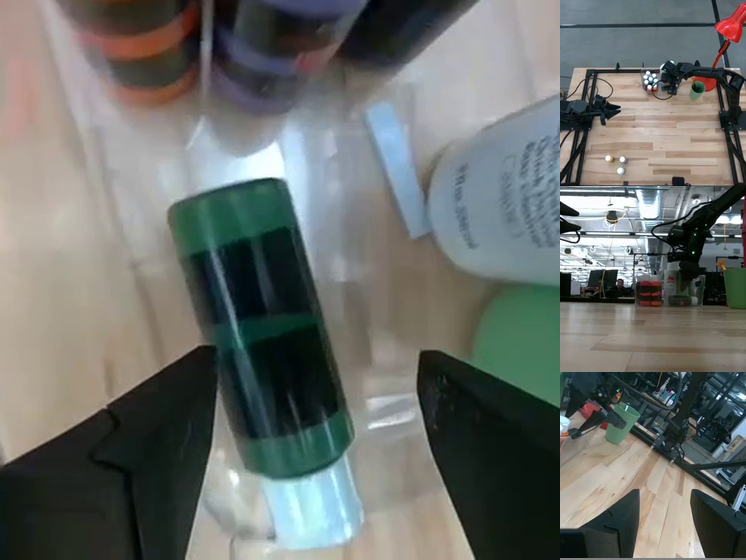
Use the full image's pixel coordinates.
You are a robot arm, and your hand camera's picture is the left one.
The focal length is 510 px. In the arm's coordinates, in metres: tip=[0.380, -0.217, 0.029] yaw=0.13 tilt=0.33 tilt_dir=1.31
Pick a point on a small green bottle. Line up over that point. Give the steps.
Small green bottle: at (265, 358)
Spot straight below the gripper: (313, 360)
Error right in the picture ≈ -0.012 m
Error up in the picture ≈ 0.002 m
Picture right, in the arm's axes = (cos(yaw), sin(yaw)) = (cos(0.13), sin(0.13)) = (0.992, 0.130)
Picture up, in the arm's axes = (-sin(yaw), cos(yaw)) = (-0.130, 0.992)
Move = error right × picture right + error up × picture up = -0.012 × (0.992, 0.130) + 0.002 × (-0.130, 0.992) = (-0.012, 0.000) m
Goal = tip + move = (0.380, -0.217) + (-0.012, 0.000) = (0.368, -0.217) m
Distance to move = √((-0.012)² + 0.000²) = 0.012 m
Lined up already (within 0.02 m)? 0.012 < 0.02, so yes
